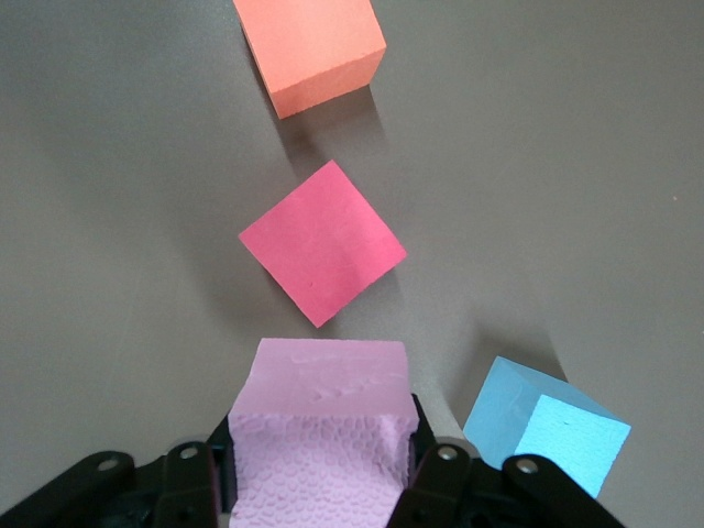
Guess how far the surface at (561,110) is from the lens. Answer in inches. Depth: 10.7 in.
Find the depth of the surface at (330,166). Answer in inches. Looks like 8.1 in.
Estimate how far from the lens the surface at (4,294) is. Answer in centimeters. 25.5 cm or so.
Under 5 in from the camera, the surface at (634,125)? no
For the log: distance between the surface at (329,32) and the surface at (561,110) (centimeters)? Looks like 16.2 cm.
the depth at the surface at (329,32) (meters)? The surface at (329,32) sits about 0.198 m away.
